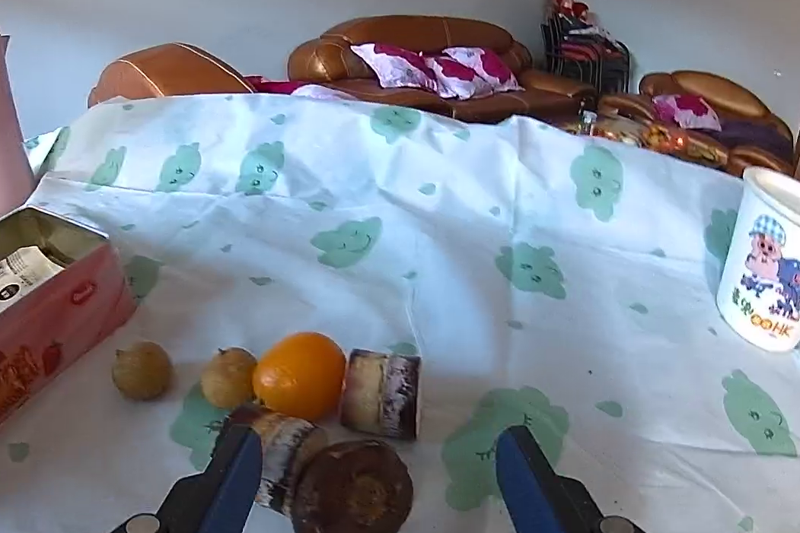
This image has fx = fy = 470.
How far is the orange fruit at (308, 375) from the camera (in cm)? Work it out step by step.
Real size: about 3.5 cm
Opposite edges: (258, 362), (342, 384)
Size in pixels = sqrt((342 - 258)^2 + (384 - 362)^2) = 87 px
Depth = focal length * real size / size in pixels = 470 * 3.5 / 87 = 18.9 cm
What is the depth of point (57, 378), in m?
0.204
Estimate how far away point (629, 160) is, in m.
0.325
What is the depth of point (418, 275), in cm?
27.7
